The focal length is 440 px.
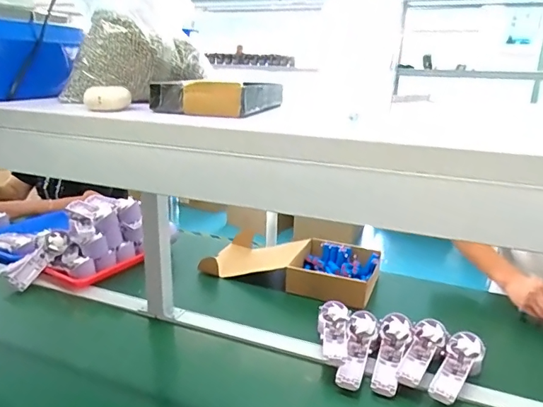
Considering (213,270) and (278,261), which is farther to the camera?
(278,261)

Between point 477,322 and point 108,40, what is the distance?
0.97 m

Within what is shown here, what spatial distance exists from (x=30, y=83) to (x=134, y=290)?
31.71 inches

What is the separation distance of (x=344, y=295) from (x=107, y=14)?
0.77 m

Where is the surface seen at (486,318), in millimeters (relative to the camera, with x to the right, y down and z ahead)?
(498, 266, 1013)

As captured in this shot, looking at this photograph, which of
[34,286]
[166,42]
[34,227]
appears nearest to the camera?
[166,42]

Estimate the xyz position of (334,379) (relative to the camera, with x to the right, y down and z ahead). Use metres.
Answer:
(0.108, 0.304, 0.759)

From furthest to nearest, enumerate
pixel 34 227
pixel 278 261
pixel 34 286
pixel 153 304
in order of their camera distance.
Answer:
pixel 34 227, pixel 278 261, pixel 34 286, pixel 153 304

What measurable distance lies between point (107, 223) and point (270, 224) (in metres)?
0.56

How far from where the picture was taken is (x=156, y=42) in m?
0.44

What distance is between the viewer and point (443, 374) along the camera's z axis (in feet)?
2.48

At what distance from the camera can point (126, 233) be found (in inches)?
45.96

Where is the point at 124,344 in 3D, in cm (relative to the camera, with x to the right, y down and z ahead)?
(-41.8, 40.2, 125.0)

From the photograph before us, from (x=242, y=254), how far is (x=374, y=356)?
1.776 ft

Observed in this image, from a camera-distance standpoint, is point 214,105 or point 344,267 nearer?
point 214,105

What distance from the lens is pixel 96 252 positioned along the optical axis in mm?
1105

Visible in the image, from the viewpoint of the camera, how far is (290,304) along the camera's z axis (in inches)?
41.58

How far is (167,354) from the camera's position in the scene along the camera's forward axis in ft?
3.22

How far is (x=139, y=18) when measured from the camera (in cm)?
43.6

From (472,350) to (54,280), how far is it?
966 mm

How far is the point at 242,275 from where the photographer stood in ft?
3.75

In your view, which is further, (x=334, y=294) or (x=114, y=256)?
(x=114, y=256)

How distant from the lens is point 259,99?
1.298ft
